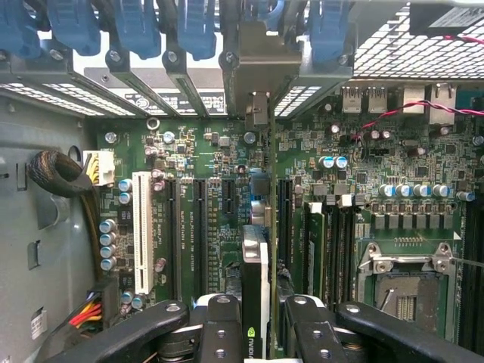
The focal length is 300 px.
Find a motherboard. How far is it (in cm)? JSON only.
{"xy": [373, 198], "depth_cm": 22.1}
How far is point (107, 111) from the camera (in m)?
0.185
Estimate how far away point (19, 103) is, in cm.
14.6
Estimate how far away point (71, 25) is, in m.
0.092
